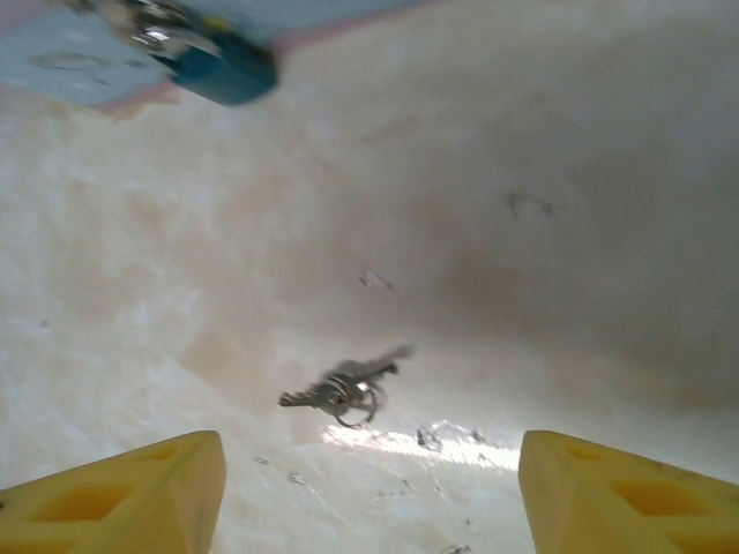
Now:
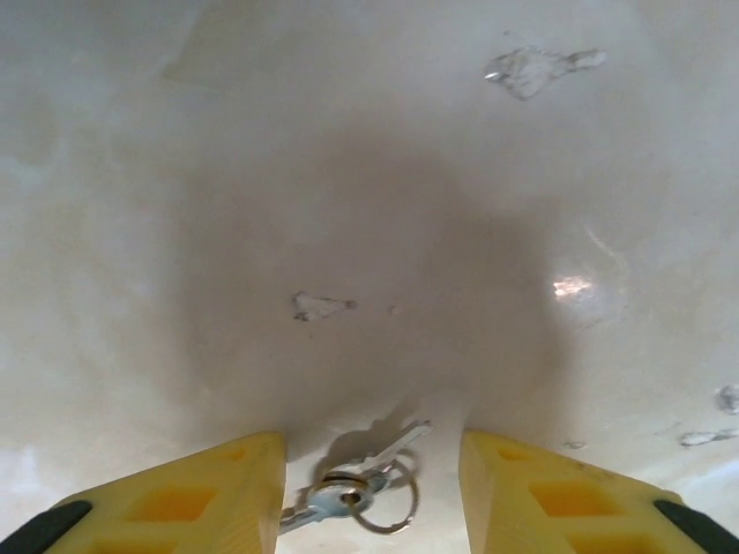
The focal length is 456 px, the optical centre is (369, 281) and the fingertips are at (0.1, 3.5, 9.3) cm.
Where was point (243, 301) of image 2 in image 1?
[340, 260]
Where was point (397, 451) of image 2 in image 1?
[373, 383]
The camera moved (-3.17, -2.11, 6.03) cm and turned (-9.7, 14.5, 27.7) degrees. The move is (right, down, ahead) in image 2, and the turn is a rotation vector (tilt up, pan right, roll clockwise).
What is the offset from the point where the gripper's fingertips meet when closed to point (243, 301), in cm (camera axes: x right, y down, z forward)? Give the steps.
Match in image 1: (340, 260)
Lens distortion: small
Corrected for the turn = (340, 260) rotated by (9.7, -14.5, -27.7) degrees = (196, 227)
Disparity in y = 227 − 301 = -74 px
Pixels from centre = 227 − 281 = -54 px
Depth = (focal length × move down − pixels from centre × move ahead) / disparity = (456 × (-2.11) − (-54) × 6.03) / (-74) = (-962.16 − (-325.62)) / (-74) = -636.54 / (-74) = 8.6 cm
Right of the camera = (x − centre x) × depth / focal length = (243 − 369) × 8.6 / 456 = -2.4 cm
Down from the camera = (y − centre y) × depth / focal length = (301 − 281) × 8.6 / 456 = 0.4 cm
From the fingertips = (right, down, depth) − fingertips = (-2.4, 0.4, 8.6) − (0.1, 3.5, 9.3) = (-2.5, -3.1, -0.7) cm
Between the fingers? no
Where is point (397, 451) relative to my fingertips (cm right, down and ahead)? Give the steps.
Match in image 1: (373, 383)
Lens distortion: small
Corrected for the turn = (373, 383) rotated by (9.7, -14.5, -27.7) degrees = (290, 322)
Disparity in y = 322 − 451 = -129 px
Pixels from centre = 322 − 281 = 41 px
Depth = (focal length × move down − pixels from centre × move ahead) / disparity = (456 × (-2.11) − 41 × 6.03) / (-129) = (-962.16 − 247.23) / (-129) = -1209.39 / (-129) = 9.4 cm
Right of the camera = (x − centre x) × depth / focal length = (397 − 369) × 9.4 / 456 = 0.6 cm
Down from the camera = (y − centre y) × depth / focal length = (451 − 281) × 9.4 / 456 = 3.5 cm
From the fingertips = (right, down, depth) − fingertips = (0.6, 3.5, 9.4) − (0.1, 3.5, 9.3) = (0.5, 0.0, 0.1) cm
Between the fingers? yes
